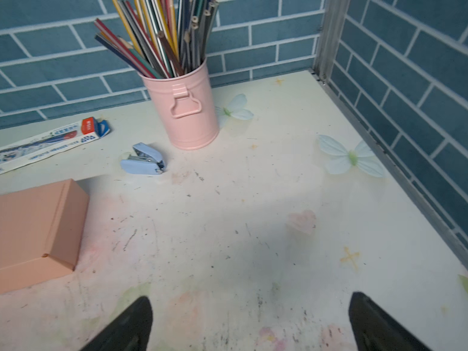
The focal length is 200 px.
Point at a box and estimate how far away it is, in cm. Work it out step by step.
Pixel: (19, 231)
Endpoints: (7, 193), (29, 285)
Apparent size = √((29 - 7)² + (285 - 193)²) = 95 px
Real size ≈ 12.0 cm
Depth = focal length × real size / apparent size = 200 × 12.0 / 95 = 25.3 cm
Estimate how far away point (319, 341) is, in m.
0.203
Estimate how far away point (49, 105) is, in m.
0.434
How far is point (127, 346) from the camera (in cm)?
7.6
